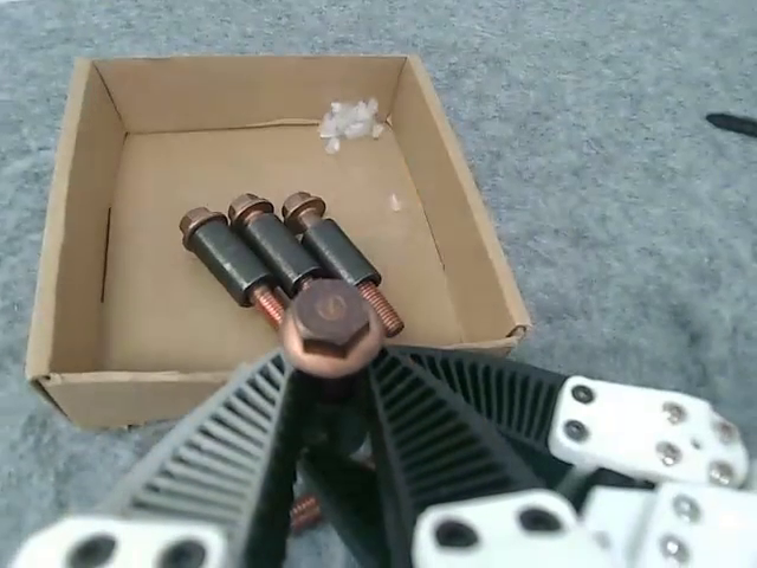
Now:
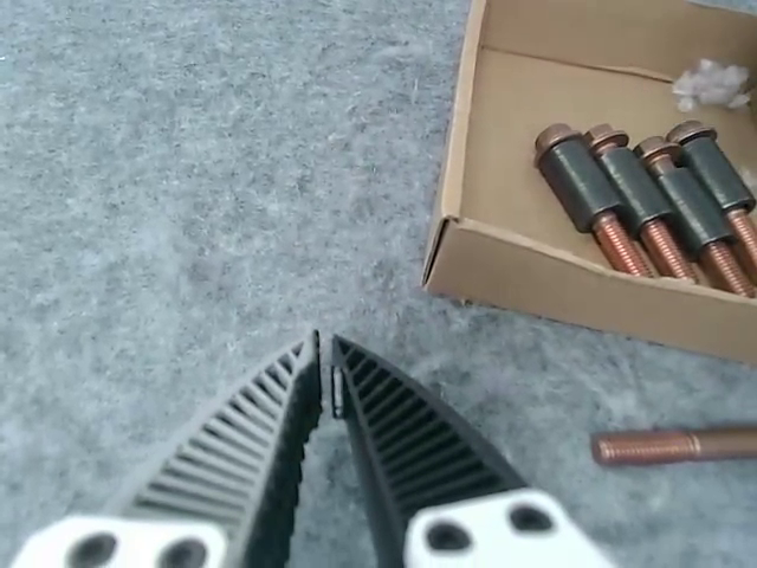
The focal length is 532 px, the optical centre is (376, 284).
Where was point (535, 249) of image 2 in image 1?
[138, 379]
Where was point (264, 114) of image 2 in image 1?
out of view
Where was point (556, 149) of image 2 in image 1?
[198, 233]
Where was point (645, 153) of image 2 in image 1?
[289, 211]
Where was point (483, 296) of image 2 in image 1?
[142, 417]
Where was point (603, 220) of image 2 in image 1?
[256, 292]
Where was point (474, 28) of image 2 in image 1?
[66, 141]
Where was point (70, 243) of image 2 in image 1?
out of view
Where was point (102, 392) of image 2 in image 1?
out of view
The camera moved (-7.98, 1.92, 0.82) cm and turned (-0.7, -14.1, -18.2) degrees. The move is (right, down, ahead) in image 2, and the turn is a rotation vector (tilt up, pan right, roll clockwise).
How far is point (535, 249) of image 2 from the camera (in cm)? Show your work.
In image 1: (138, 379)
Lens distortion: small
With the camera's turn undone = (138, 379) rotated by (0.7, 14.1, 18.2) degrees = (266, 312)
Parallax in x = 266 - 535 = -269 px
Pixels from centre = 266 - 376 = -110 px
Depth = (focal length * move right - pixels from centre * move ahead) / parallax = (532 * (-7.98) - (-110) * 0.82) / (-269) = (-4245.36 - (-90.2)) / (-269) = -4155.16 / (-269) = 15.4 cm
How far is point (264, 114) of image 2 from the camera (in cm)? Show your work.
In image 1: out of view, so can't triangulate
Depth by eye: about 23.6 cm
